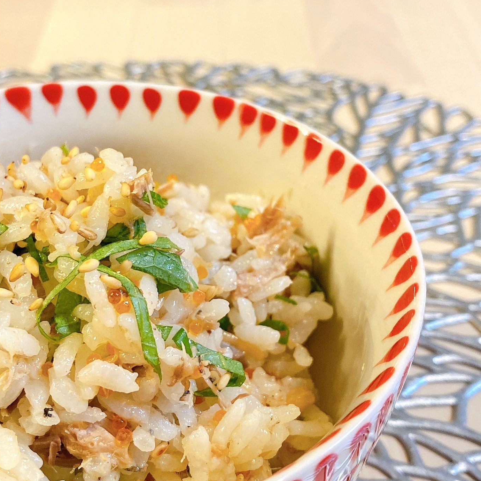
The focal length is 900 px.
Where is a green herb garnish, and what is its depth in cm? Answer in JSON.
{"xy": [139, 319], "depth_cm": 17.0}
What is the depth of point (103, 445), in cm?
16.6
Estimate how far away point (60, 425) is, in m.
0.17
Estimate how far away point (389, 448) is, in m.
0.22
